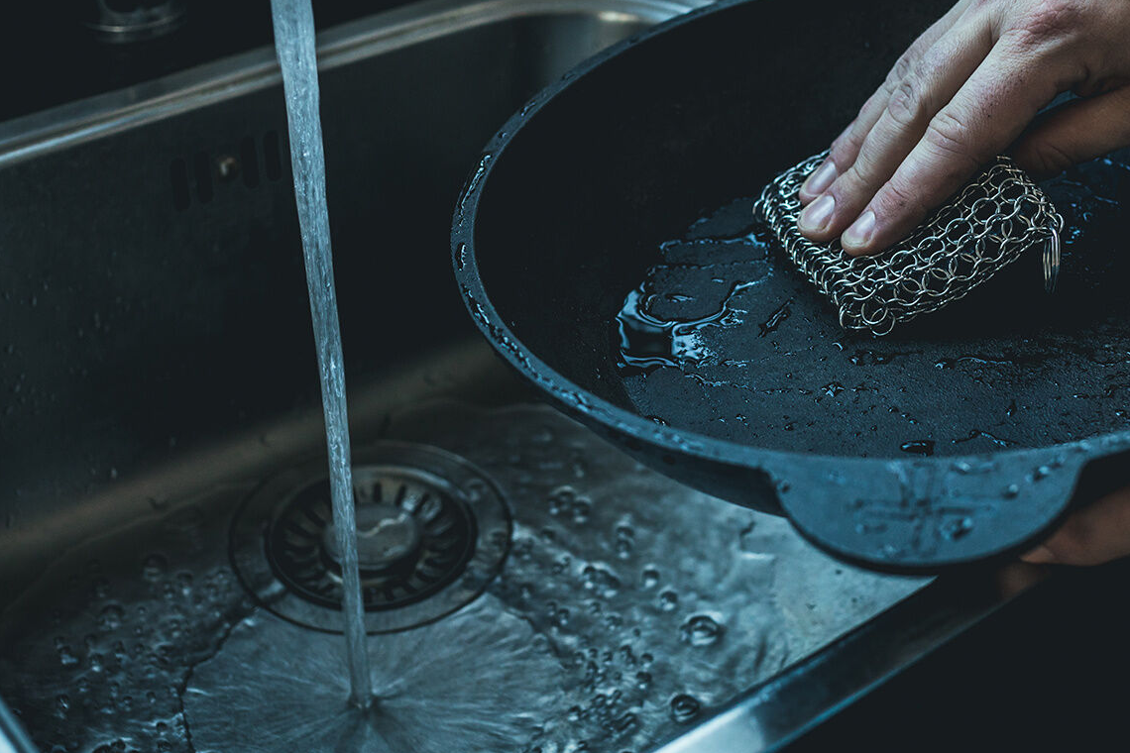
distance camera the cast iron skillet
I need it in cm. Answer in a sentence.
The picture puts the cast iron skillet at a depth of 69.7 cm.
Need depth of the drain strainer from the camera. I need it in cm. Answer in a sentence.
The drain strainer appears at a camera distance of 83.9 cm.
Is pixel [910, 86] nearer to the camera than pixel [418, 156], or the other way round? Answer in a sentence.
Looking at pixel [418, 156] and pixel [910, 86], what sits nearer the lens is pixel [910, 86].
How far off is the chainmail scrubber from whoever took this picture? I need it in cm. Answer in a sentence.
The range from the camera to the chainmail scrubber is 69.6 cm.
Between the drain strainer at [397, 537] and the chainmail scrubber at [926, 251], what's the distance? I need it in cm. Answer in a sentence.
The vector from the drain strainer at [397, 537] to the chainmail scrubber at [926, 251] has a length of 25.8 cm.
